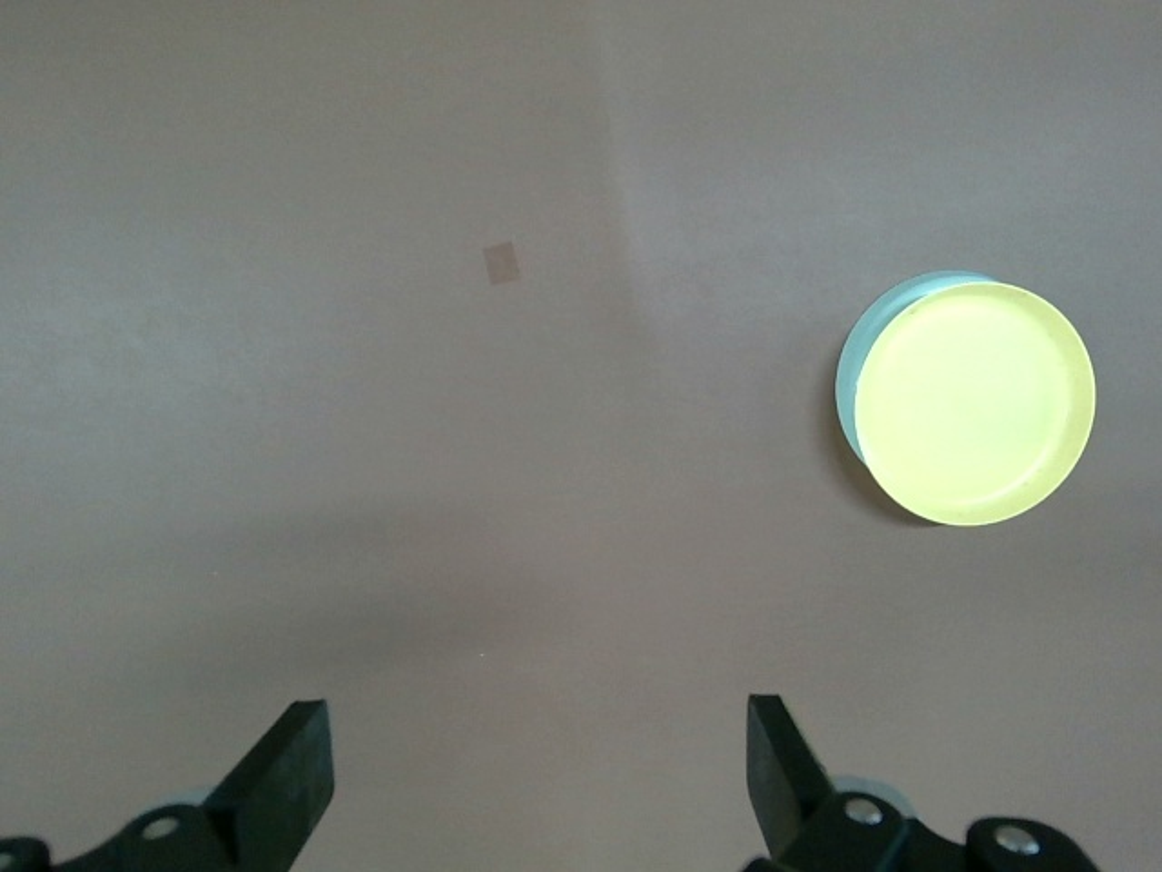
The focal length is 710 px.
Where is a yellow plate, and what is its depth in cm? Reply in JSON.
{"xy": [974, 395], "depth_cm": 55.5}
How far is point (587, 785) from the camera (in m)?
0.597
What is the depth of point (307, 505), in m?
0.570
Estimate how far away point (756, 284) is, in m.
0.554
